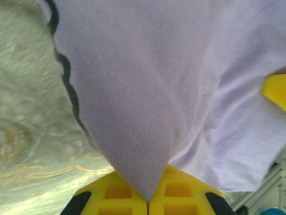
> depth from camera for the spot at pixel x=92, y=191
6.3 centimetres
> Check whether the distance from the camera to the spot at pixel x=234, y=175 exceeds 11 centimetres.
Yes
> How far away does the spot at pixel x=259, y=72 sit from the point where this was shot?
14.4 centimetres
